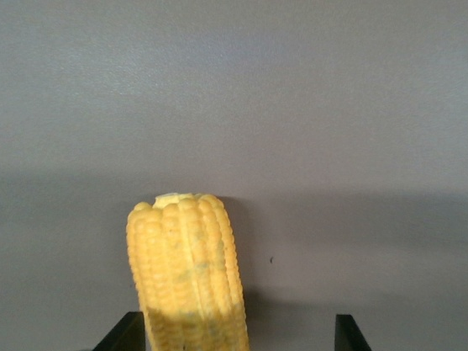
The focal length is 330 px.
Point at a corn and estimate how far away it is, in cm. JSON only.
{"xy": [181, 240], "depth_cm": 14.2}
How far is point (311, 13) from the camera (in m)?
0.162
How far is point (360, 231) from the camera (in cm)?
18.1
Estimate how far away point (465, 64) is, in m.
0.164
